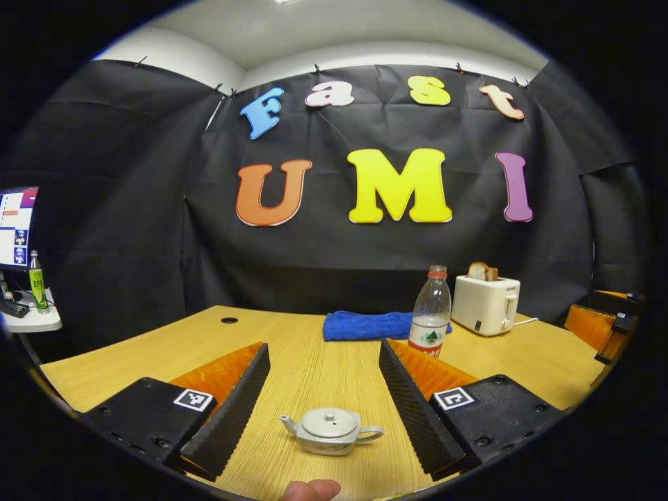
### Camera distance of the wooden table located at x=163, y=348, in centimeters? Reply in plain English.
The wooden table located at x=163, y=348 sits 31.7 cm from the camera.

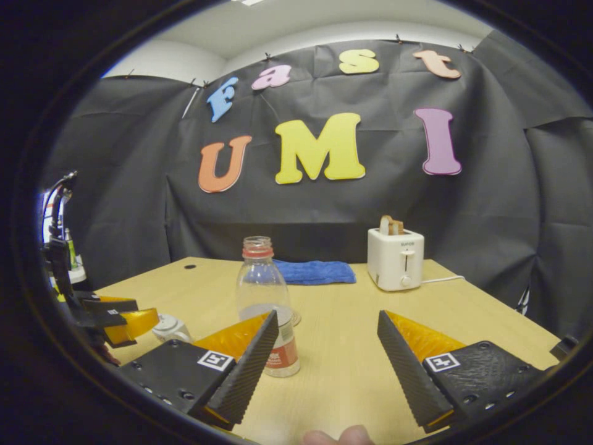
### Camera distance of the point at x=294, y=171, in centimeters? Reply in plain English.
The point at x=294, y=171 sits 76.3 cm from the camera.

